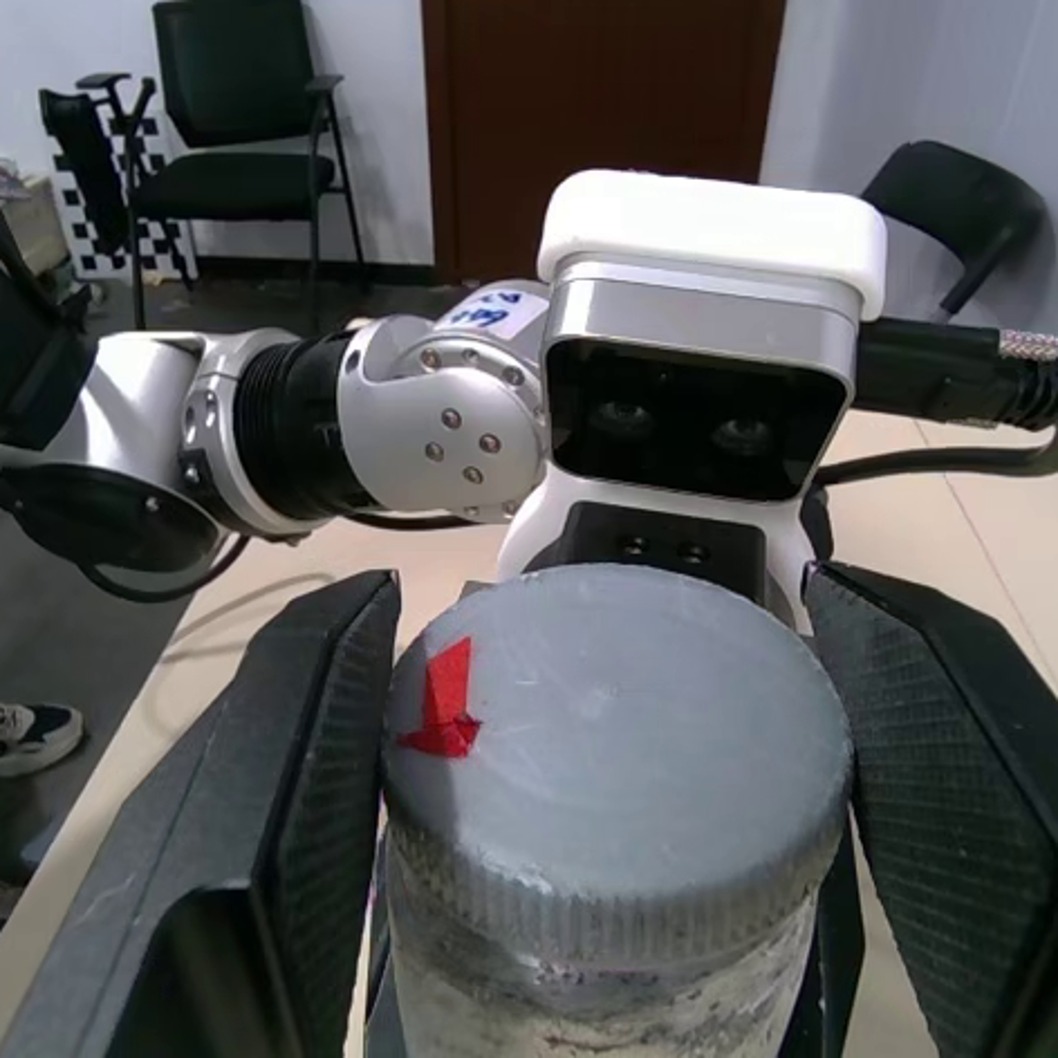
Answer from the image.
The grey lid seen at (653, 776) width?
1. 2.3 cm
2. 4.1 cm
Answer:
2.
Q: distance between the grey lid seen at (653, 776) and the red strip seen at (449, 731)?
Answer:
1.9 cm.
distance from camera to the red strip seen at (449, 731)?
1. 37.5 cm
2. 81.5 cm
3. 17.3 cm
4. 8.0 cm
Answer:
4.
